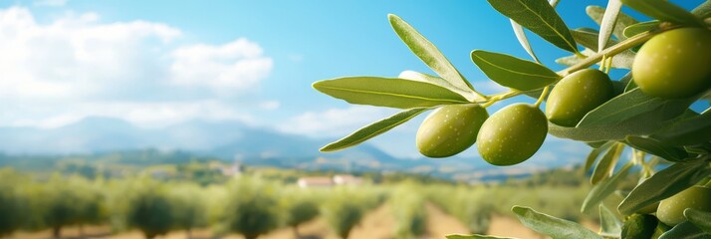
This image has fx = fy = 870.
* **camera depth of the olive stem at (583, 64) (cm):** 25
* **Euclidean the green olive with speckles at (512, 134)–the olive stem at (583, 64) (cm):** 3
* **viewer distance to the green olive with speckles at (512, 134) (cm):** 26
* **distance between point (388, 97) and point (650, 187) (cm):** 10
